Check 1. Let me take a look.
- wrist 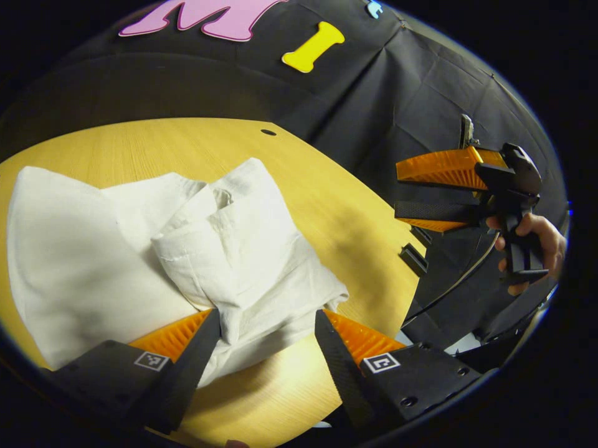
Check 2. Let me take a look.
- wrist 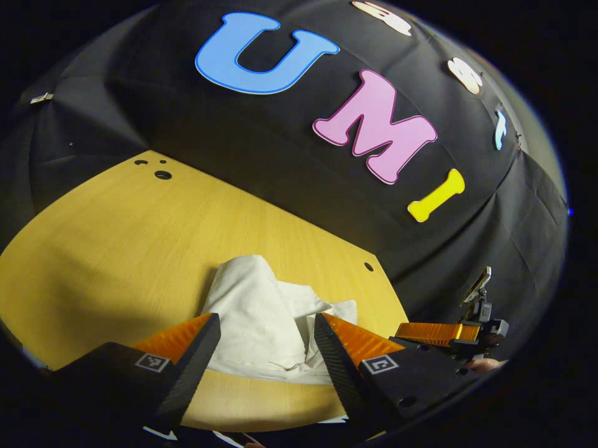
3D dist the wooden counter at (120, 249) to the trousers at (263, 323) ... 0.29 meters
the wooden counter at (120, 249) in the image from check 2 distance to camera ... 0.24 meters
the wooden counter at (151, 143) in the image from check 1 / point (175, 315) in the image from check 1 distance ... 0.38 meters
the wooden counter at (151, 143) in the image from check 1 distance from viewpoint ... 0.29 meters
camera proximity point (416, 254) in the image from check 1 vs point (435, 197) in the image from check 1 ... Point (416, 254) in the image from check 1
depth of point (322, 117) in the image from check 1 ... 0.81 meters
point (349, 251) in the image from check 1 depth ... 0.30 meters
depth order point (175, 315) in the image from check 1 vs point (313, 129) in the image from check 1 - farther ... Point (313, 129) in the image from check 1
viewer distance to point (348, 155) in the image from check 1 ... 0.84 meters
